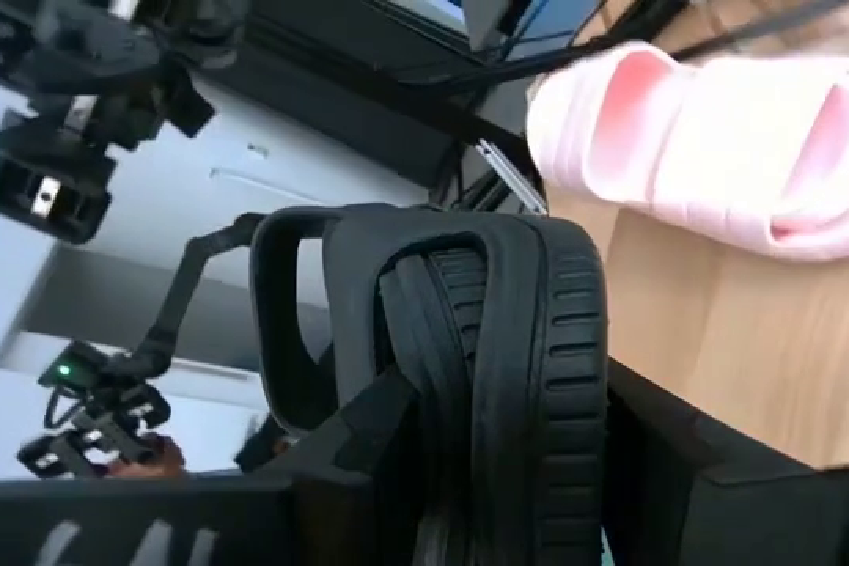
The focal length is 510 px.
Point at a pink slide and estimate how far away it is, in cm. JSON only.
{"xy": [782, 154], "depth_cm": 24.4}
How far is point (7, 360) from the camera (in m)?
2.711
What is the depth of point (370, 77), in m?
0.693
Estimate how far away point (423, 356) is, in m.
0.088
